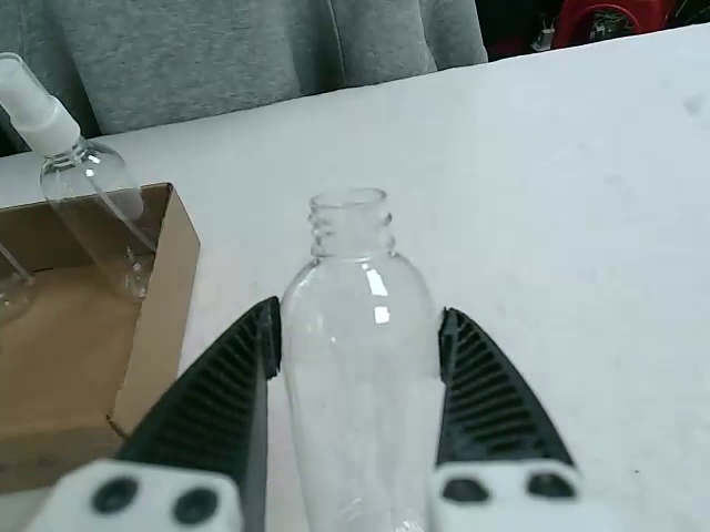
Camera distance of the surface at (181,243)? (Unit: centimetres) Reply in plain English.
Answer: The z-distance from the camera to the surface at (181,243) is 32.4 centimetres.
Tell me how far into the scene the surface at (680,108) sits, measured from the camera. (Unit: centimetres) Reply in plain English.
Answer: The z-distance from the camera to the surface at (680,108) is 43.5 centimetres.
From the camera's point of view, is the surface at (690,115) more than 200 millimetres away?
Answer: Yep.
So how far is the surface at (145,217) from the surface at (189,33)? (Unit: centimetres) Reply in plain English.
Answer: As the crow flies, the surface at (145,217) to the surface at (189,33) is 24.0 centimetres.
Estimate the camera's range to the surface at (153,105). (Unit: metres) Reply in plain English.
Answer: From where the picture was taken, the surface at (153,105) is about 0.484 metres away.
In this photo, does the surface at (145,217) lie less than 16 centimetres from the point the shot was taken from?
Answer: Nope.
